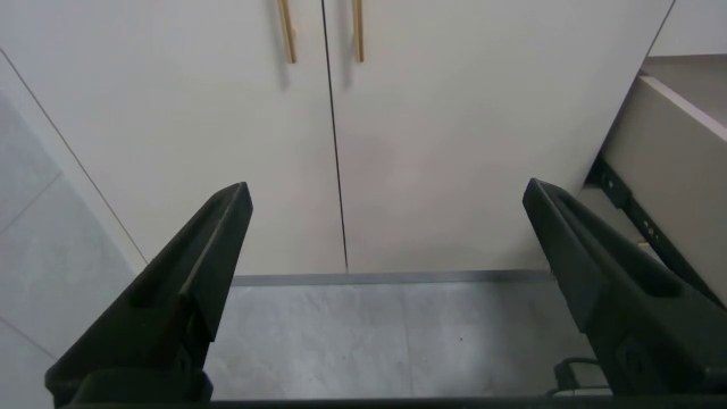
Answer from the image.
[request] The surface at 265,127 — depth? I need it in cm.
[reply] 52.8 cm.
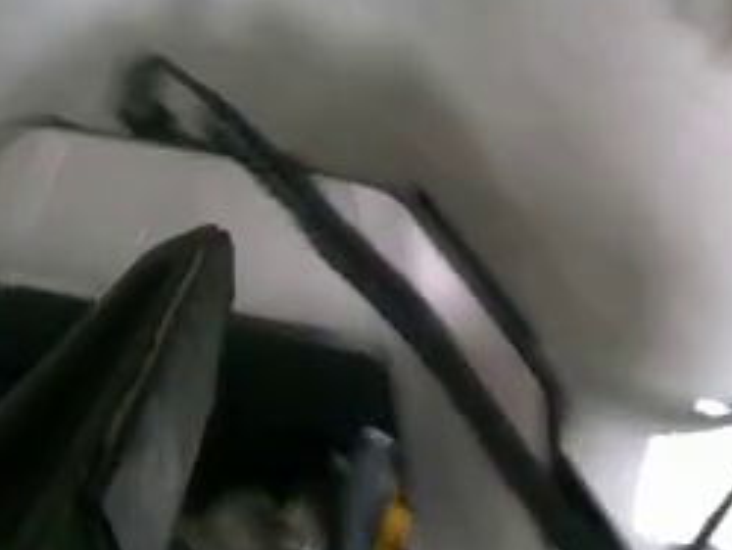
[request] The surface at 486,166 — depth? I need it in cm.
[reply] 79.1 cm.
